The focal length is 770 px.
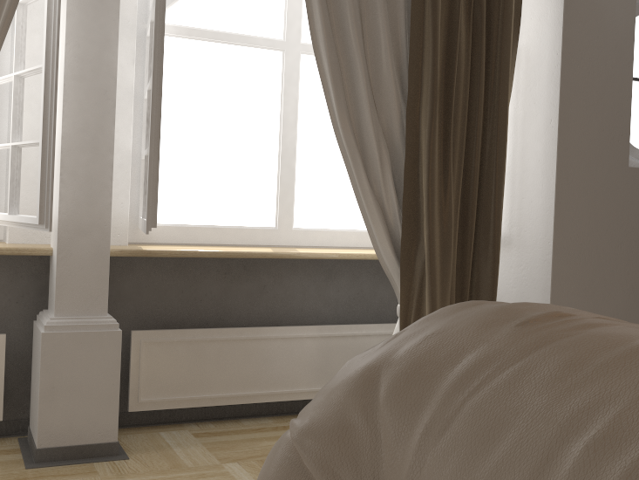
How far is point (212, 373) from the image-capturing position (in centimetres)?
350

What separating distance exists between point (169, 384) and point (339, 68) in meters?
1.55

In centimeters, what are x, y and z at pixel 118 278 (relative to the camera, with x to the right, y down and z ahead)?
(-89, 17, 340)

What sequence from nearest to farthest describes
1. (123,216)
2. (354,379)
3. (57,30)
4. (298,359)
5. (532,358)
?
(532,358)
(354,379)
(57,30)
(123,216)
(298,359)

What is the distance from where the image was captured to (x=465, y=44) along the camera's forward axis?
321 cm

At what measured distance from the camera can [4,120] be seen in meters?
3.26

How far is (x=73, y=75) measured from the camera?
292 cm

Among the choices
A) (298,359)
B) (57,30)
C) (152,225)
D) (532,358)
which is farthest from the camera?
(298,359)

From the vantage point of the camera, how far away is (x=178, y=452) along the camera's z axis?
312cm

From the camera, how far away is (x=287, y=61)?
3.81 m

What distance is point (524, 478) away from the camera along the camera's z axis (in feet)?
2.08

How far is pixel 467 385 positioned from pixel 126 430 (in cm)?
286

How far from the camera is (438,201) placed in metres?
3.11

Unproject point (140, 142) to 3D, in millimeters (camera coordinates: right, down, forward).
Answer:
(-820, -446, 3515)

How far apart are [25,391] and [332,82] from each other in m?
1.82

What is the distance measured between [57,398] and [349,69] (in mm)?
1697

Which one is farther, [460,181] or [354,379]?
[460,181]

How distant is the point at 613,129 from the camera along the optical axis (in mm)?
3403

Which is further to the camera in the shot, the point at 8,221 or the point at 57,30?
the point at 8,221

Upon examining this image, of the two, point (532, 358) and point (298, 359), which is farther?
point (298, 359)

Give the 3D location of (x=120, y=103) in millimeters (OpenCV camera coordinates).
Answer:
(-873, -599, 3358)

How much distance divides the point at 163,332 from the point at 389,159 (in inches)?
48.8

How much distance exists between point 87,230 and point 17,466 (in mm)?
907
